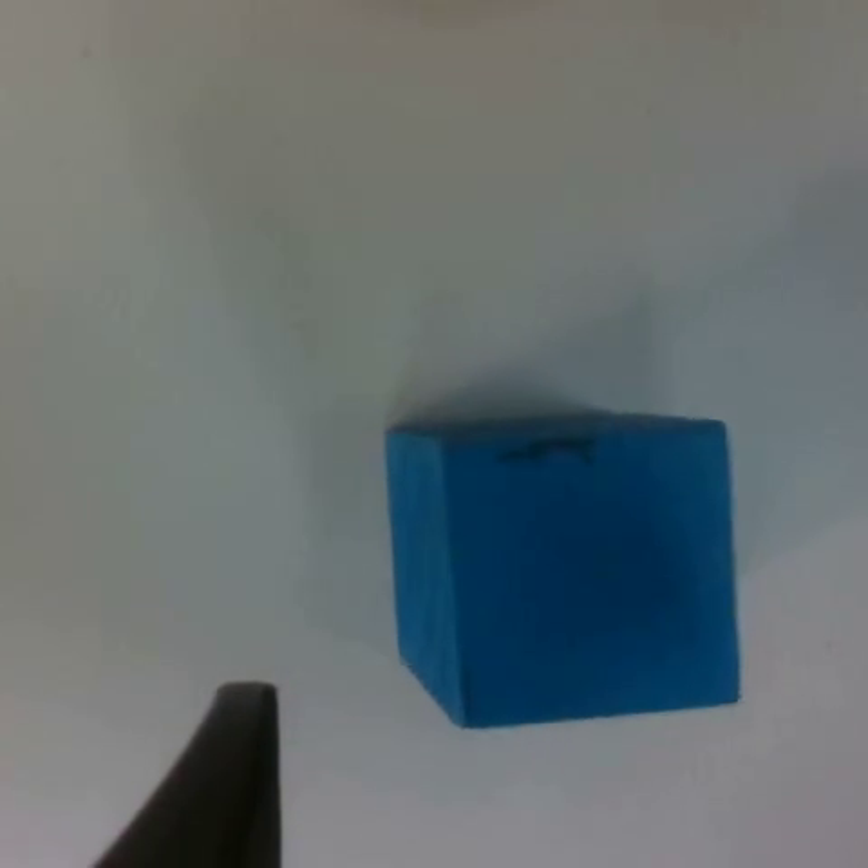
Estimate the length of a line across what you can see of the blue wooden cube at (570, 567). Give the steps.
Actual span: about 6.6 cm
Opposite edges: (394, 578), (733, 557)
Span in pixels = sqrt((733 - 394)^2 + (578 - 557)^2) = 340 px
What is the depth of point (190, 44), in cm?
22.3
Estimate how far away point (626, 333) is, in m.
0.23
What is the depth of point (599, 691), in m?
0.19
